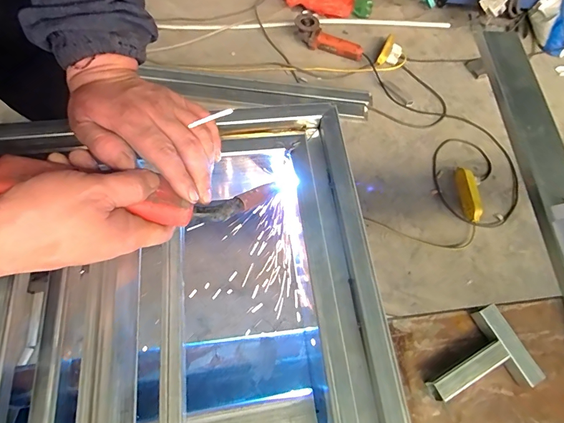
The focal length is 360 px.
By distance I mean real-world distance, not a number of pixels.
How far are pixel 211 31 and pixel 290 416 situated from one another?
1.512 metres

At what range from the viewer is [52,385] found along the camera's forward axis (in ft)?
0.992

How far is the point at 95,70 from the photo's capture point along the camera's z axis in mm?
325

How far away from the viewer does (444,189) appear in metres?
1.242

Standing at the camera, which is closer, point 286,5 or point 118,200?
point 118,200

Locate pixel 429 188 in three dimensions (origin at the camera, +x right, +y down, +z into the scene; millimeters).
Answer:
(503, -78, 1239)

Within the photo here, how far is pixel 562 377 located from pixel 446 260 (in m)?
0.776

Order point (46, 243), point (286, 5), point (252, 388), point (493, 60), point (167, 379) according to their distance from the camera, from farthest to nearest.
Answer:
point (286, 5)
point (493, 60)
point (252, 388)
point (167, 379)
point (46, 243)

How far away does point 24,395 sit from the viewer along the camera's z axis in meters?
0.344

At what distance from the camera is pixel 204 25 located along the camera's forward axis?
4.973ft

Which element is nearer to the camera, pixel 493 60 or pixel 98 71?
pixel 98 71

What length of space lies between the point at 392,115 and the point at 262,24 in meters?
0.658

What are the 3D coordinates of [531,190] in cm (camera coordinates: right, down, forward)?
(32.2, -2.7, 46.9)

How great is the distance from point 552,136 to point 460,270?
70.7cm

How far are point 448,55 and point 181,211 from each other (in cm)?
155.2

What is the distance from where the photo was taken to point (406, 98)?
1.395 m

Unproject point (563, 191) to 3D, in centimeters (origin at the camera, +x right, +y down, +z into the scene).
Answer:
(35.3, -2.5, 45.6)

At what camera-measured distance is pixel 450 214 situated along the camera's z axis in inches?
47.02

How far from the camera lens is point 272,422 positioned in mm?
317

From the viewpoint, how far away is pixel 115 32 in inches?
12.69

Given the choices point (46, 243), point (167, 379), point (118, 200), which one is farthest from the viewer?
point (167, 379)

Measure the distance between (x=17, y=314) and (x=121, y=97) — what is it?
21.9cm

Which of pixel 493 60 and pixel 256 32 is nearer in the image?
pixel 493 60
